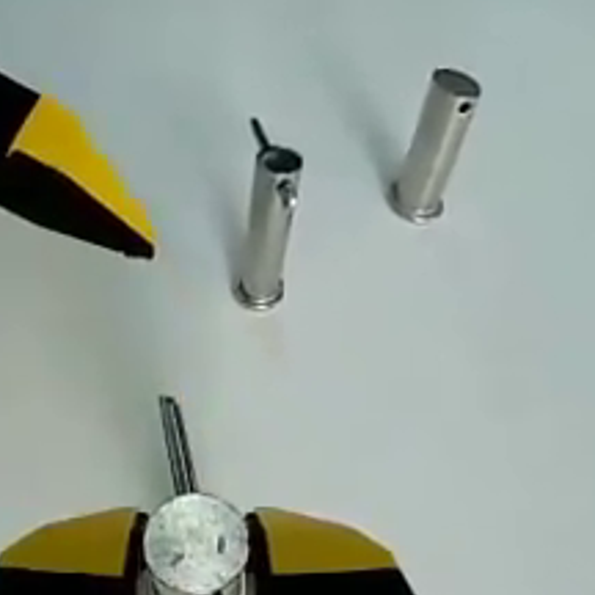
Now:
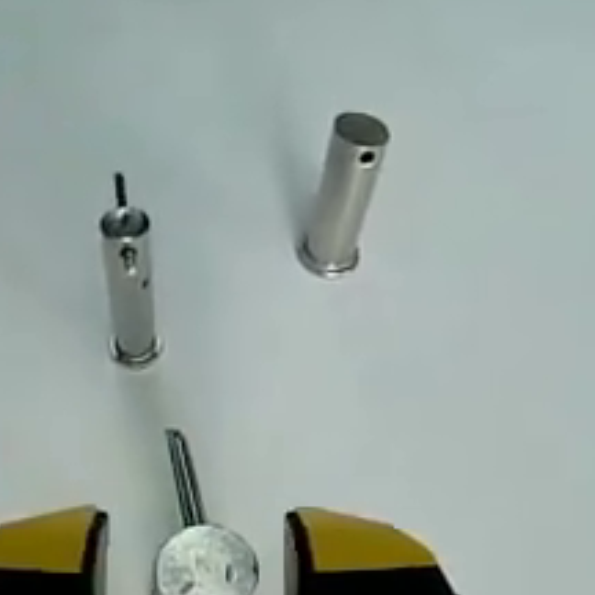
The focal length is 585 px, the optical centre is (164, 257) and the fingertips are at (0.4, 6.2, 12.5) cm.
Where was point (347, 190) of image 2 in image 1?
[441, 139]
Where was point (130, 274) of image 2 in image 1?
[289, 207]
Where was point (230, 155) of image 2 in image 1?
[302, 116]
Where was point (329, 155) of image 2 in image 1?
[425, 106]
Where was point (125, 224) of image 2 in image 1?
[281, 161]
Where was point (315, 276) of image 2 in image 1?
[406, 222]
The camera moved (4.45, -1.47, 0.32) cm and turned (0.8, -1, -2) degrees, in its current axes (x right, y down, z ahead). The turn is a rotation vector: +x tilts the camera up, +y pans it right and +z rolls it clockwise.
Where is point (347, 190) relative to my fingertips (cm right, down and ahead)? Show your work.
Match in image 1: (441, 139)
Lens distortion: too large to triangulate
Estimated depth ≈ 19.6 cm
Right of the camera ≈ 6.4 cm
Down from the camera ≈ -2.3 cm
Offset = (right, down, depth) - fingertips = (6.4, -2.3, 19.6) - (0.4, 6.2, 12.5) = (6.0, -8.5, 7.1) cm
Would the fingertips close on that exact spot? no
